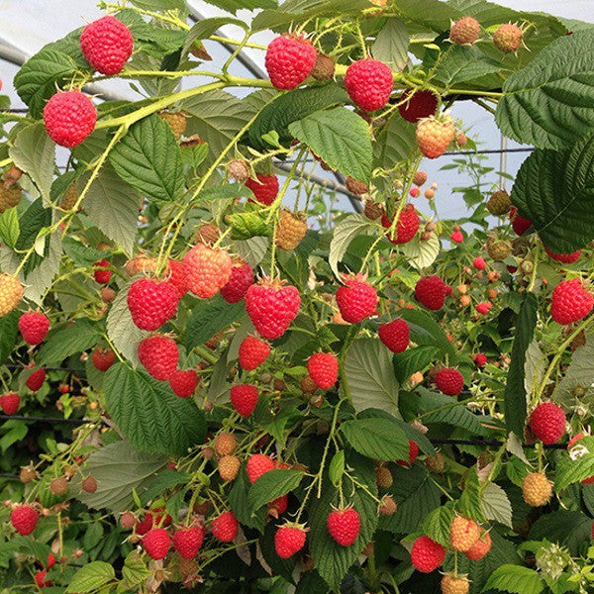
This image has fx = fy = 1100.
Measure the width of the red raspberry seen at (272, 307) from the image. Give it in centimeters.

Approximately 2.3 centimeters.

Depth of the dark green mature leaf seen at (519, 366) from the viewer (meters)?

Somewhere near 0.546 meters.

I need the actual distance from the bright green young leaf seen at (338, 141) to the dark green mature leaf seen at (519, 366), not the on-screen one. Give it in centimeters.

Looks like 15.9 centimeters.

